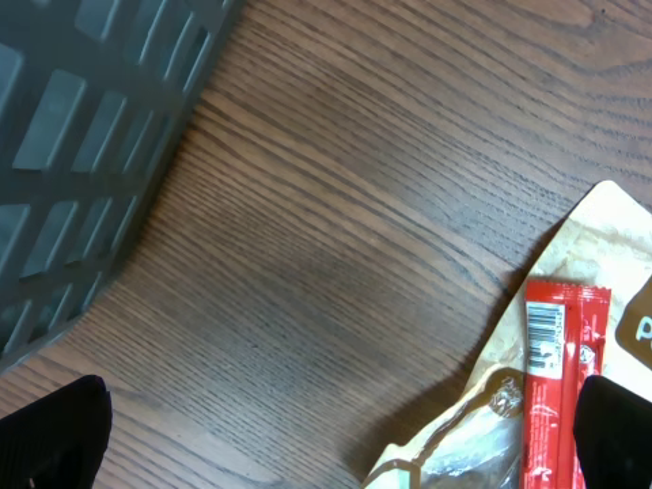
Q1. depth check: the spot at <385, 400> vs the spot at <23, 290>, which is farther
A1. the spot at <385, 400>

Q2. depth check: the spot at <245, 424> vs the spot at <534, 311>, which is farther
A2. the spot at <245, 424>

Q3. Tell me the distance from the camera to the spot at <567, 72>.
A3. about 20.9 cm

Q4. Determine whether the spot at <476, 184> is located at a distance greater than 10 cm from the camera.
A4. yes

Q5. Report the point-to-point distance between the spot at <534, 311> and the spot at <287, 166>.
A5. about 13.7 cm

